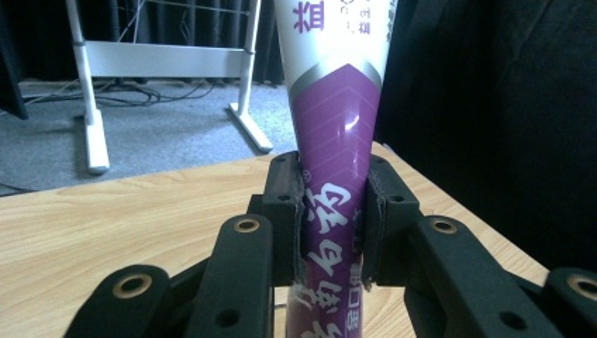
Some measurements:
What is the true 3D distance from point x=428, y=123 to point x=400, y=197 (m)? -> 1.454 meters
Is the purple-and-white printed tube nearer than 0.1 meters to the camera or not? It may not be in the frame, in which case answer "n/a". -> Yes
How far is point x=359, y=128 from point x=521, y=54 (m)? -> 1.263 meters
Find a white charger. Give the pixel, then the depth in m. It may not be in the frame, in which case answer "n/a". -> n/a
